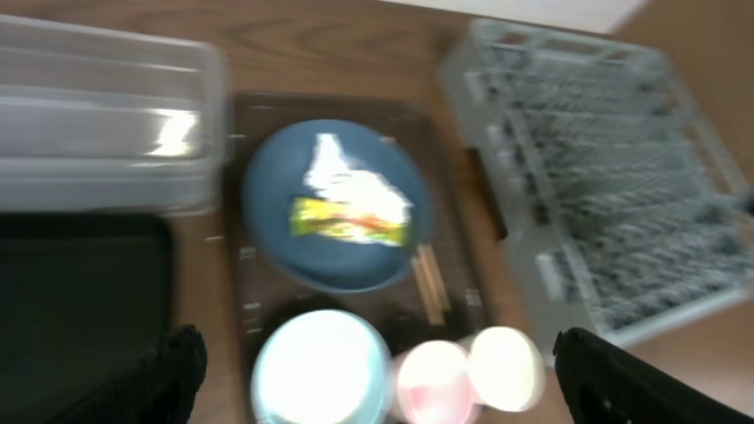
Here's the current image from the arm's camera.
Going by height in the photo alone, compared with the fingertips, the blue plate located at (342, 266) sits higher.
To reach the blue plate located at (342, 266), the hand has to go left.
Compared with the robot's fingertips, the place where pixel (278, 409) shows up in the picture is lower.
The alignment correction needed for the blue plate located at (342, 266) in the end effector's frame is 0.042 m left and 0.171 m down.
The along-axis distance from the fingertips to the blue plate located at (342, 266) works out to 0.288 m.
